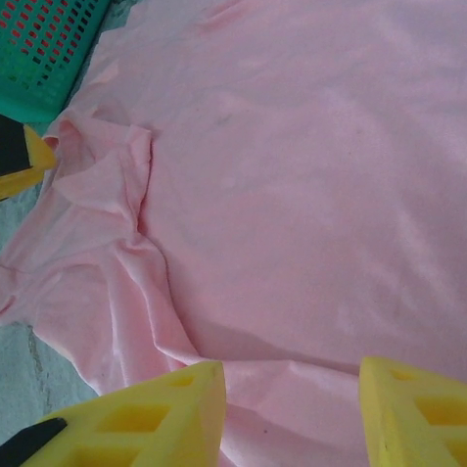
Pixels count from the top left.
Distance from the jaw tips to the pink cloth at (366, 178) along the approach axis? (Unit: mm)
Estimated 111 mm.
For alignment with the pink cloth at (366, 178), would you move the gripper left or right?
It's right for the pink cloth at (366, 178).
